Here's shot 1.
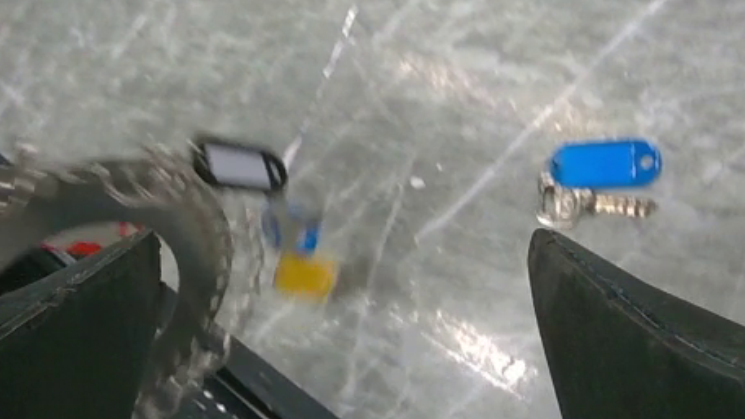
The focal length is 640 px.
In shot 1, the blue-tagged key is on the right.
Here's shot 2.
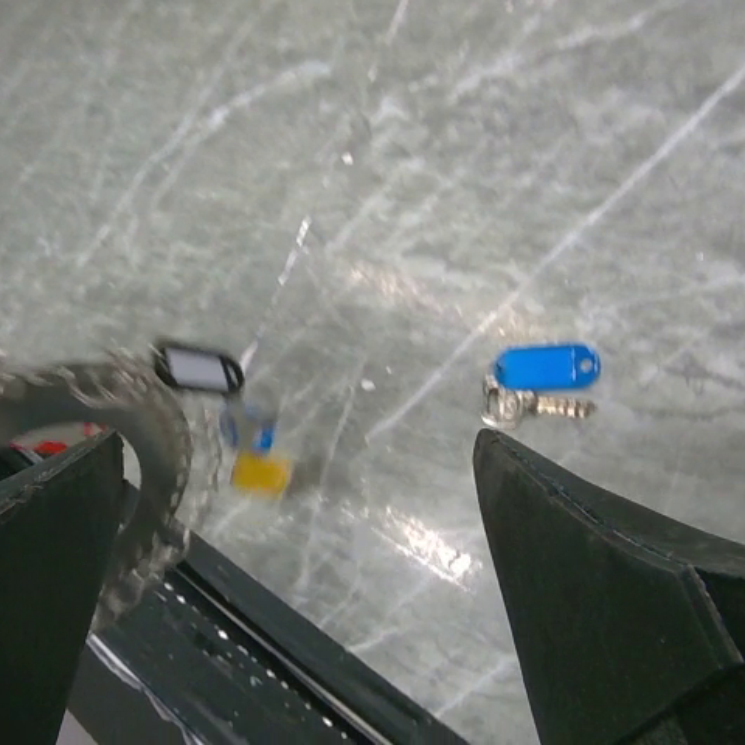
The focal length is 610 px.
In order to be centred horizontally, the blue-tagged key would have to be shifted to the left.
